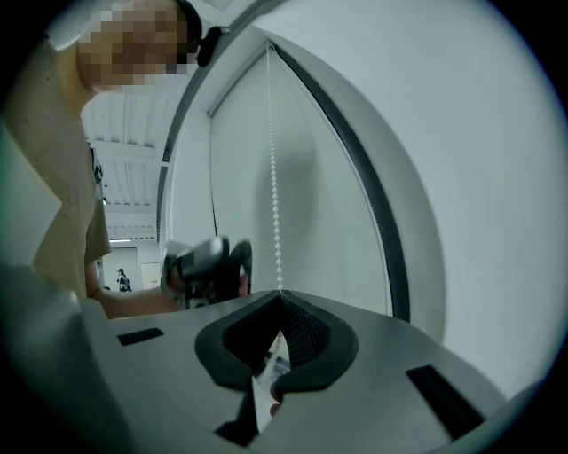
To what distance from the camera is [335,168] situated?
29.8 centimetres

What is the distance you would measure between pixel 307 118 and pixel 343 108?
0.116 metres

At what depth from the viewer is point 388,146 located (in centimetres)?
21.3

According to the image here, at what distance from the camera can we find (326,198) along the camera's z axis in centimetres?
31.3

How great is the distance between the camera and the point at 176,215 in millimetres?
576

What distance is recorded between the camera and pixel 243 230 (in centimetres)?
50.7

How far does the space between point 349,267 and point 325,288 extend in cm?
8.2

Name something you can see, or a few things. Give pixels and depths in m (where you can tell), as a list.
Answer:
- pale blind (240, 178): 0.541 m
- bead chain (275, 205)

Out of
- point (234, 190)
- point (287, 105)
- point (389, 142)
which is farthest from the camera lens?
point (234, 190)

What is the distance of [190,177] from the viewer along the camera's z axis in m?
0.677

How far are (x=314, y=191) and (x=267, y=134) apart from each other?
1.043 feet

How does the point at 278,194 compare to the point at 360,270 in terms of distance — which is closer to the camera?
the point at 360,270

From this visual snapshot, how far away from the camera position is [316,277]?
318 mm

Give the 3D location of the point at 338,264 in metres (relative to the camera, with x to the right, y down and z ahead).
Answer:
(0.130, 0.092, 0.287)

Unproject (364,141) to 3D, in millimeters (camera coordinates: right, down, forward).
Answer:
(188, -191, 248)

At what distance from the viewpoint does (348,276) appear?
27.0 cm

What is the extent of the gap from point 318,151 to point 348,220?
0.658 ft

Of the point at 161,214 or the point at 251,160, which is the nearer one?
the point at 251,160
